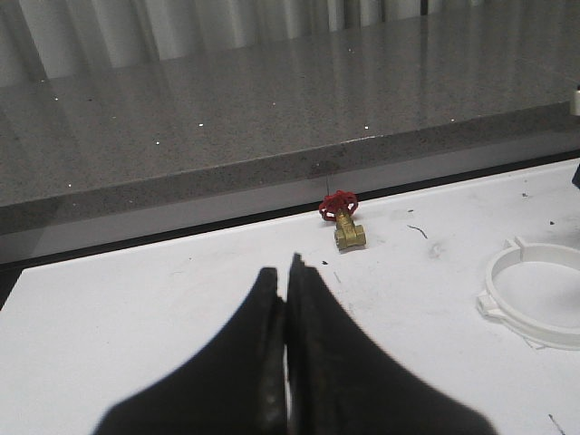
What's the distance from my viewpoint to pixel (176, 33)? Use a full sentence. Pixel (176, 33) has a depth from the camera of 1.069 m.
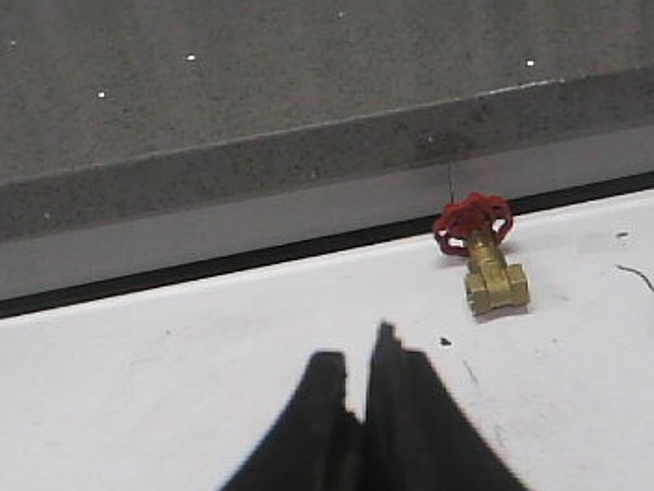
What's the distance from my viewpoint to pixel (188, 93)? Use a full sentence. Pixel (188, 93) has a depth from the camera of 0.637 m.
